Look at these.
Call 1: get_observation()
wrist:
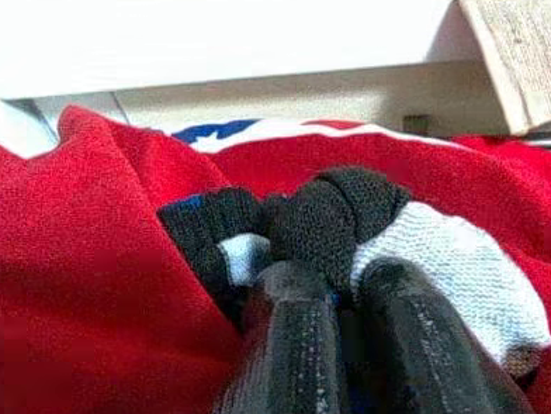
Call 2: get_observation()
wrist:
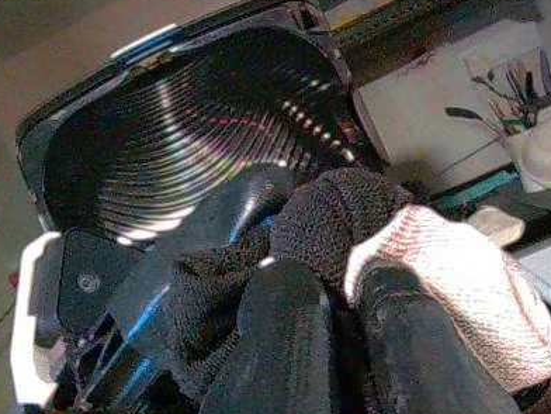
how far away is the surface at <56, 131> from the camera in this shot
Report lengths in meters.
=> 0.775 metres.
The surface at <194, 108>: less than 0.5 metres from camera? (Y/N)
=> N.
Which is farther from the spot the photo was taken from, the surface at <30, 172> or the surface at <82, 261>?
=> The surface at <30, 172>.
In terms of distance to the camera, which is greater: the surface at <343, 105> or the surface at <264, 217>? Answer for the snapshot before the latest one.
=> The surface at <343, 105>.
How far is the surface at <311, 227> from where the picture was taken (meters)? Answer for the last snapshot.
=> 0.103 metres.
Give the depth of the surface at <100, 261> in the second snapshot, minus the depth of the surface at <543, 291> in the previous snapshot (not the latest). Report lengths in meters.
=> 0.063 metres.
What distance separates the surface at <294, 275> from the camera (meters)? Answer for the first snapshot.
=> 0.087 metres.
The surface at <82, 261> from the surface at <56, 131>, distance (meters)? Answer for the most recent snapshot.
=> 0.650 metres.
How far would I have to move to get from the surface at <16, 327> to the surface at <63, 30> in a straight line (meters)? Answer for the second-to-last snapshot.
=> 0.319 metres.
